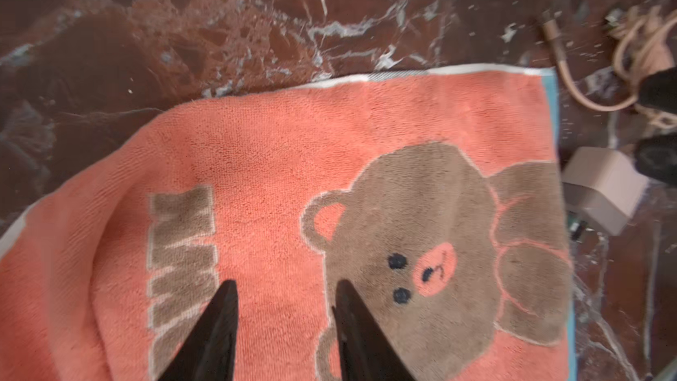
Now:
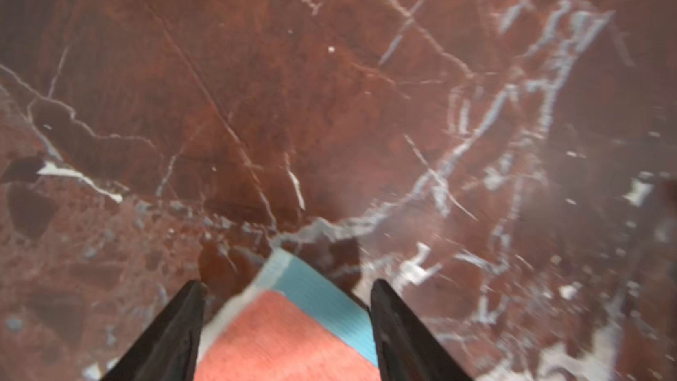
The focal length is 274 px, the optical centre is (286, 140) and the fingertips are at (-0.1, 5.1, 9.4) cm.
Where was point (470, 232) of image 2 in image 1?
[417, 42]
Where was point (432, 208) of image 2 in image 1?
[396, 25]
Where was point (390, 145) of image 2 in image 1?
out of view
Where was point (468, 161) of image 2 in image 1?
[415, 2]
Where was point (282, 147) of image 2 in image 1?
out of view
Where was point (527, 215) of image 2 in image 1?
[449, 38]
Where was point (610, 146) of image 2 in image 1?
[491, 5]
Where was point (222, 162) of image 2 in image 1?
out of view
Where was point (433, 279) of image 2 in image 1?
[398, 68]
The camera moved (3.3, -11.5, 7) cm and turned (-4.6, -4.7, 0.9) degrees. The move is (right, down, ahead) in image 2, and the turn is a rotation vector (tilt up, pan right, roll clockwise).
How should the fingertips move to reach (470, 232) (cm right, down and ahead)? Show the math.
Match in image 1: (417, 42)
Lens distortion: small
With the camera's turn undone = (417, 42) rotated by (4.6, 4.7, -0.9) degrees = (449, 9)
Shift in y = 9 - 232 = -223 px
Pixels from centre = 9 - 140 = -131 px
Depth = (focal length · move down - pixels from centre · move ahead) / shift = (274 · (-11.5) - (-131) · 7) / (-223) = (-3151 - (-917)) / (-223) = -2234 / (-223) = 10.0 cm
Right of the camera ≈ 6.7 cm
Down from the camera ≈ 3.1 cm
From the fingertips = (right, down, depth) - fingertips = (6.7, 3.1, 10.0) - (-0.1, 5.1, 9.4) = (6.8, -2.0, 0.6) cm
Would closing now pinch that exact spot? no
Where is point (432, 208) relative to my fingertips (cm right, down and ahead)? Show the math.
Match in image 1: (396, 25)
Lens distortion: small, but non-square pixels can throw off triangulation
Depth ≈ 10.6 cm
Right of the camera = (x - centre x) · depth / focal length = (432 - 286) · 10.6 / 274 = 5.6 cm
Down from the camera = (y - centre y) · depth / focal length = (208 - 140) · 10.6 / 274 = 2.6 cm
From the fingertips = (right, down, depth) - fingertips = (5.6, 2.6, 10.6) - (-0.1, 5.1, 9.4) = (5.7, -2.5, 1.2) cm
Would closing now pinch that exact spot? no
